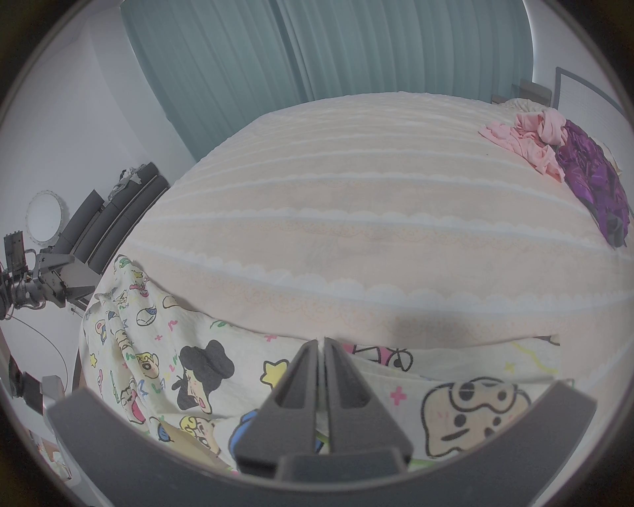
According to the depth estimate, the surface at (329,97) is 100.2cm from the camera.
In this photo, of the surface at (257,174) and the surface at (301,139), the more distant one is the surface at (301,139).
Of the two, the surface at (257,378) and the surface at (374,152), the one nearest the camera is the surface at (257,378).
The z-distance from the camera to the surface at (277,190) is 22.6cm.
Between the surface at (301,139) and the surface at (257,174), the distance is 15.0cm.
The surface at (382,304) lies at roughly 10.6cm from the camera.
